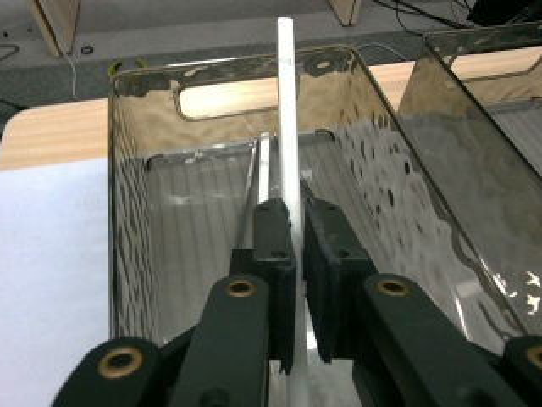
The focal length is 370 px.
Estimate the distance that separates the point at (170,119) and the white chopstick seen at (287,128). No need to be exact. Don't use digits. one hundred fifty-nine millimetres
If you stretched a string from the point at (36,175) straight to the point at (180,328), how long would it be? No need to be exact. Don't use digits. one hundred sixty-six millimetres
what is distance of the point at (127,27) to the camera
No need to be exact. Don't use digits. one thousand six hundred seventeen millimetres
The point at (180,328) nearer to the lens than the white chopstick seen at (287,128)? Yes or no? no
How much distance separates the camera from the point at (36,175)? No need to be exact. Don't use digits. two hundred sixty-nine millimetres
